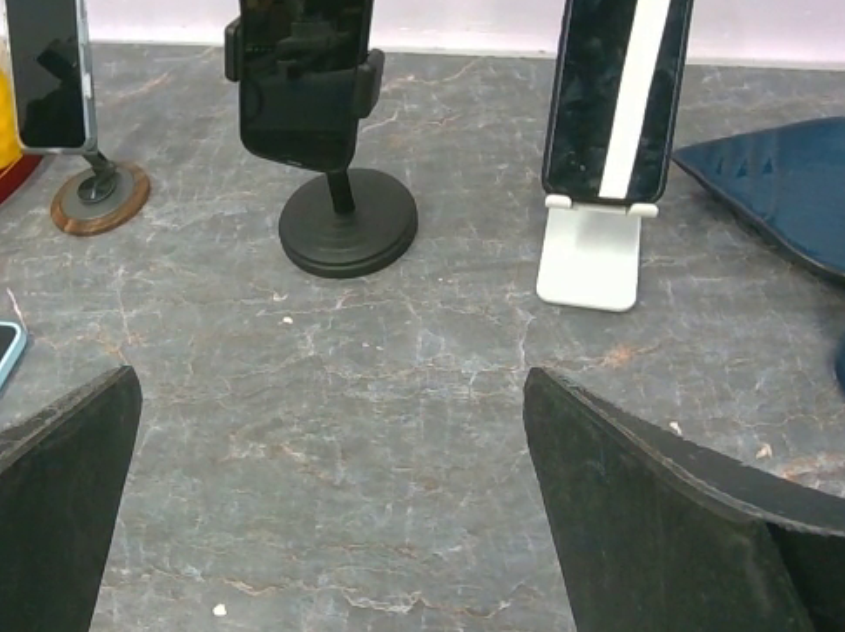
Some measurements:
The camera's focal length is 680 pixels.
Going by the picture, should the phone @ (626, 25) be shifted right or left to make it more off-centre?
right
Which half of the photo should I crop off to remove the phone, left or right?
right
